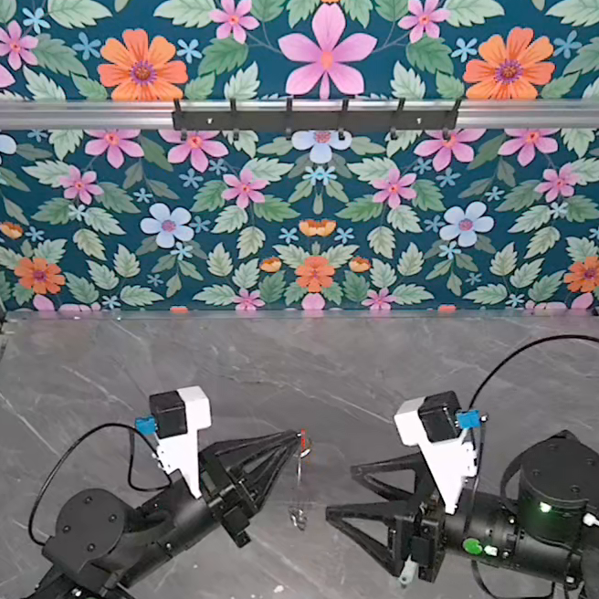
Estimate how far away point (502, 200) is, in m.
1.088
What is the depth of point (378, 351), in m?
1.198
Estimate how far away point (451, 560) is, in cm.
94.2
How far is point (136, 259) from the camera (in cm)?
117.3
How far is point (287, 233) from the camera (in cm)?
113.4
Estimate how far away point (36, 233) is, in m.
1.129
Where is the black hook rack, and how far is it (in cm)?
(347, 119), 94.0 cm
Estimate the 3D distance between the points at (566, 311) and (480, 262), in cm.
22.2
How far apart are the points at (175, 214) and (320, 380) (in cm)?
36.9
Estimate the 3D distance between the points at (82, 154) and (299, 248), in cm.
38.1
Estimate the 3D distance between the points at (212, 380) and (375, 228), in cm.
37.8
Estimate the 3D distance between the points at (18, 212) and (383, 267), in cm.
62.4
